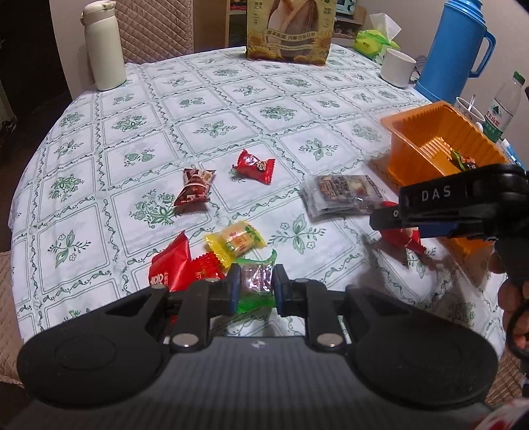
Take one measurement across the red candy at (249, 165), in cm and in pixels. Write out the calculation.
Real size ~ 3.8 cm
Edge pixels: (236, 161), (273, 172)
Size in pixels = sqrt((273 - 236)**2 + (172 - 161)**2) = 39 px
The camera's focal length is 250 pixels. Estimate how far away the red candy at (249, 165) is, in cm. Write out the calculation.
Depth = focal length * real size / size in pixels = 250 * 3.8 / 39 = 24.4 cm
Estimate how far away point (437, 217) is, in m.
0.117
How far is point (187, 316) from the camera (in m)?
0.071
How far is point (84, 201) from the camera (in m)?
0.214
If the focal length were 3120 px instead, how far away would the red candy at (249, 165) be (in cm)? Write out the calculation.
Depth = focal length * real size / size in pixels = 3120 * 3.8 / 39 = 304.0 cm
